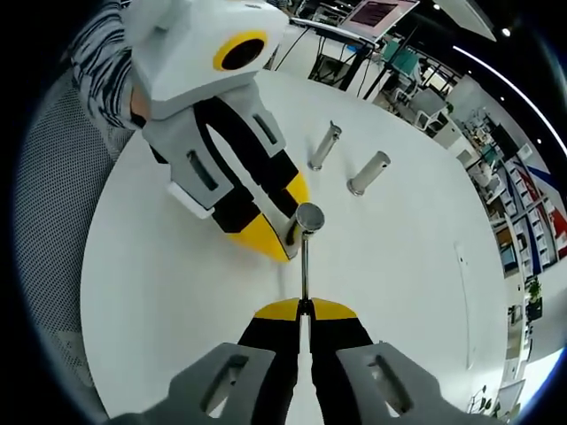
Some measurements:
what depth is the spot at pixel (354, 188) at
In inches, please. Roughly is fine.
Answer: Roughly 9 in.
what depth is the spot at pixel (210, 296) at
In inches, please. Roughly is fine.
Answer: Roughly 5 in.
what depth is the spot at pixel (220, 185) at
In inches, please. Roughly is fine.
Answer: Roughly 4 in.
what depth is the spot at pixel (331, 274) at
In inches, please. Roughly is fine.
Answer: Roughly 7 in.
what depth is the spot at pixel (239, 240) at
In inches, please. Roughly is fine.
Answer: Roughly 4 in.
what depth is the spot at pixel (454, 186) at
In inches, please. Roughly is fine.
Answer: Roughly 17 in.
